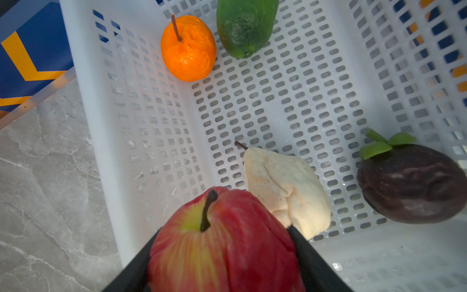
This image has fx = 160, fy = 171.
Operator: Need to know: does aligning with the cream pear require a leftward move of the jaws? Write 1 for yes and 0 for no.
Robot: 0
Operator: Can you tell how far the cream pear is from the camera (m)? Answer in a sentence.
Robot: From where the picture was taken, the cream pear is about 0.126 m away.
